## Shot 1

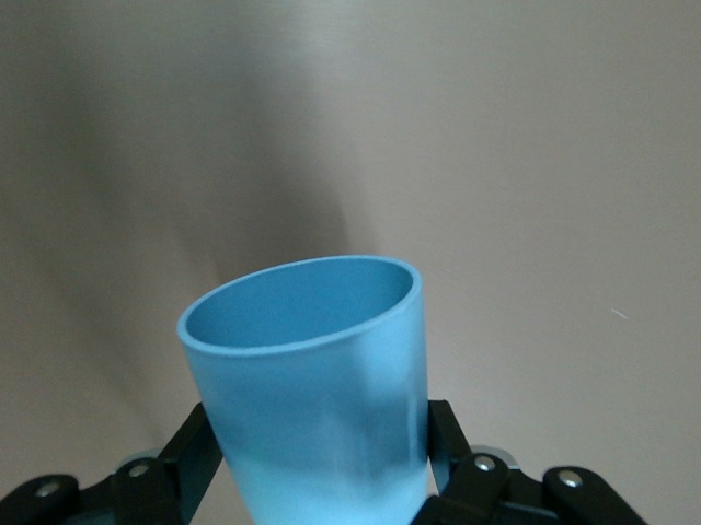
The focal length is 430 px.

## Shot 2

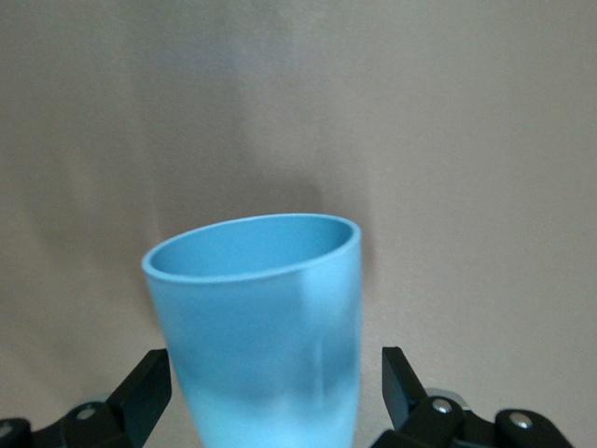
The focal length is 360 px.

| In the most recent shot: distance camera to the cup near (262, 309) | 4.5 in |
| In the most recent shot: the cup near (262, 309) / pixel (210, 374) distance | 1.2 in |
